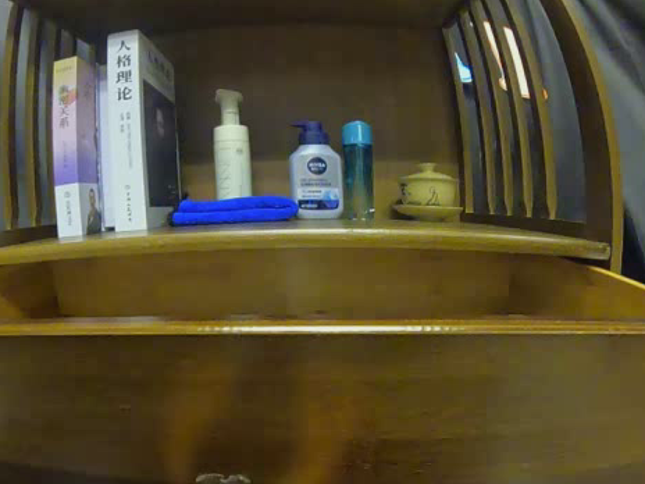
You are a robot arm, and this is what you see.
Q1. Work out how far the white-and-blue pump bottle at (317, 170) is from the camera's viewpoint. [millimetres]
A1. approx. 531mm

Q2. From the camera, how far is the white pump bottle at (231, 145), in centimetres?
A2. approx. 53.1cm

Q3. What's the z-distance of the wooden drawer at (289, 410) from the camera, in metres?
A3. approx. 0.114m

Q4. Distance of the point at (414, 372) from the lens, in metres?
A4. approx. 0.117m

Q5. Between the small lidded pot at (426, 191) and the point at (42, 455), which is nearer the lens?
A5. the point at (42, 455)

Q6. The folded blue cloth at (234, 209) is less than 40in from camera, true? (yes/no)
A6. yes

